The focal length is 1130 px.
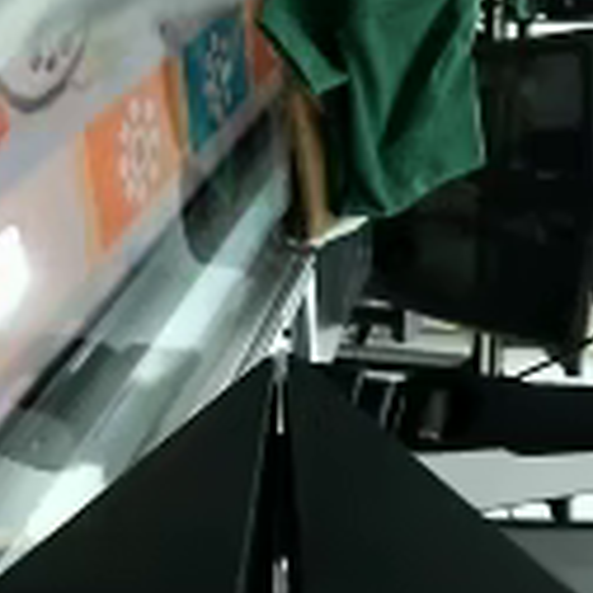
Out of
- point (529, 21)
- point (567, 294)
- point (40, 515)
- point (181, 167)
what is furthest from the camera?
point (529, 21)

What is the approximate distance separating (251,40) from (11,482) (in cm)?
42.4

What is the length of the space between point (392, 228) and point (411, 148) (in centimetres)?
95.6

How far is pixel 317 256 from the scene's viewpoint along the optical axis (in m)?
1.037

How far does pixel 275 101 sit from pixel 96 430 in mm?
406

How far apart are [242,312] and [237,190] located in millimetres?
88

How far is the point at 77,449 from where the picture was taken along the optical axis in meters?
0.546

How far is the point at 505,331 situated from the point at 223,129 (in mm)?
1095

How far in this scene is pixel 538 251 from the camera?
5.676 feet

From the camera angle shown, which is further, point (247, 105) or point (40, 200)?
point (247, 105)

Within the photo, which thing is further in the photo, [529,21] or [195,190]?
[529,21]

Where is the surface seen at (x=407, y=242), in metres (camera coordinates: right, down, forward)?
(0.181, -0.089, 1.851)

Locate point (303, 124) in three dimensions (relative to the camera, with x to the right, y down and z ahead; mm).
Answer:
(5, -133, 868)

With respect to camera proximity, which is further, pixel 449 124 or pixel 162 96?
pixel 449 124

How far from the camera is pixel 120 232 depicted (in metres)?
0.623

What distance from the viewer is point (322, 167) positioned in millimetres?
903

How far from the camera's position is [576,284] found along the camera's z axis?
1.708 m

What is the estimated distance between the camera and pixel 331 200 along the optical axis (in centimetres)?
93.3

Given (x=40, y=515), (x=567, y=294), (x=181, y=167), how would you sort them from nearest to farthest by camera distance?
(x=40, y=515), (x=181, y=167), (x=567, y=294)

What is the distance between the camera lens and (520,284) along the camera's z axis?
175.9cm

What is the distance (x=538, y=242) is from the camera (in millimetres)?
1727

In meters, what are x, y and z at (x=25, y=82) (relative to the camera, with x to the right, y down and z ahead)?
(-0.121, -0.096, 0.500)

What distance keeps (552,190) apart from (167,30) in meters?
1.133
